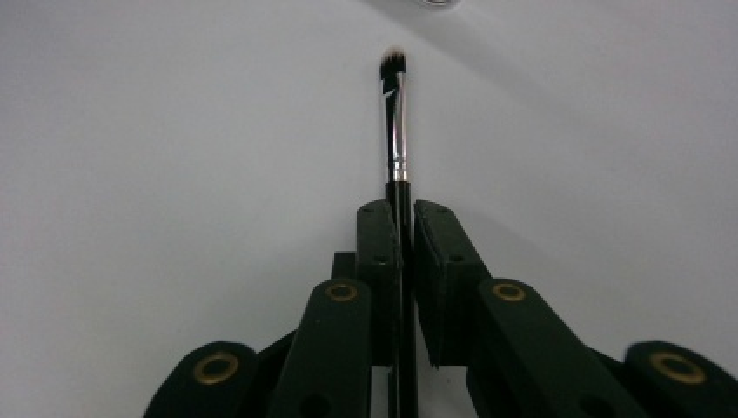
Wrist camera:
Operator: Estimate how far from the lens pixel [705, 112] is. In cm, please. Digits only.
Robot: 13.0
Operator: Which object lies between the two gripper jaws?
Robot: A thin brush with a black handle
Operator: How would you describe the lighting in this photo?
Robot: The lighting is rather dim and soft, with faint shadows on the pale surface.
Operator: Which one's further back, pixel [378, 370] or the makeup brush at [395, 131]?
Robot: makeup brush at [395, 131]
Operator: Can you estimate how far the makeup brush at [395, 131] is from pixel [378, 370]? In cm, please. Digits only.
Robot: 7.5
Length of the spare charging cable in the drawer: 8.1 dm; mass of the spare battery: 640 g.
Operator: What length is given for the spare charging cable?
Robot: The spare charging cable is given as 8.1 dm long.
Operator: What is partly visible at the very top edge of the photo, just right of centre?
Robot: A shiny, rounded object
